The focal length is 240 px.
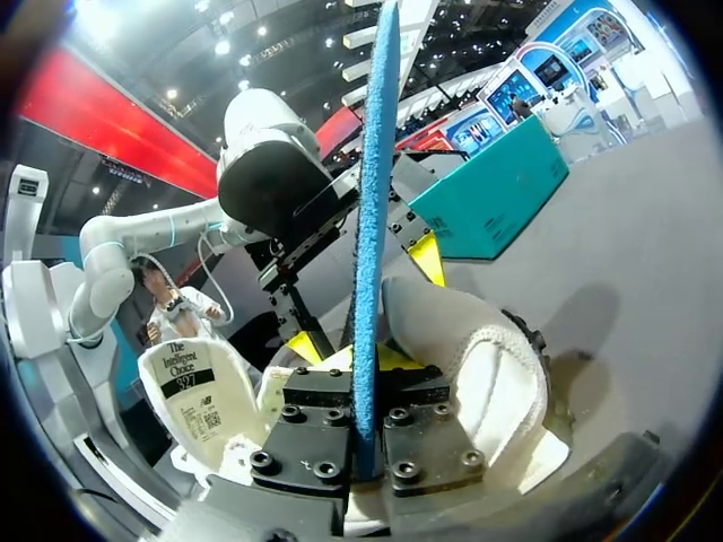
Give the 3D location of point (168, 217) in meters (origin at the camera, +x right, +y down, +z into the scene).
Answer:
(-0.500, -0.109, 0.445)

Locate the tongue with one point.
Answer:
(192, 390)

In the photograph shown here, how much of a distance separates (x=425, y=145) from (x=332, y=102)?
300.9 cm

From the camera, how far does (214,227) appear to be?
0.576m

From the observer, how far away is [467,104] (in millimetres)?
5991

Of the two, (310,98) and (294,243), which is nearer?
(294,243)

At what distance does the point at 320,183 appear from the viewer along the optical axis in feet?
0.558

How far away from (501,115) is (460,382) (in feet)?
23.581

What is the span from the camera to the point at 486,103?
16.351 feet

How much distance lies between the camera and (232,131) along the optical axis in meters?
0.217

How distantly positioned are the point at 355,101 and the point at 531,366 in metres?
7.366

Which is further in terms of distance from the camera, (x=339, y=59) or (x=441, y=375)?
(x=339, y=59)

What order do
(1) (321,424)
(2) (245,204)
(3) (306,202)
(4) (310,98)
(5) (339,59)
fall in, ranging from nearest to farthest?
(1) (321,424) < (2) (245,204) < (3) (306,202) < (5) (339,59) < (4) (310,98)

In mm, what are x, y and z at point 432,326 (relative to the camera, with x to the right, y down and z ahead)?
(27, 27, 94)

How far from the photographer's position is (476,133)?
5.685 metres

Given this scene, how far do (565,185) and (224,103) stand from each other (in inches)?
242.56

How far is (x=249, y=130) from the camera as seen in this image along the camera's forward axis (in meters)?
0.194

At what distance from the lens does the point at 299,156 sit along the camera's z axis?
14.2 centimetres
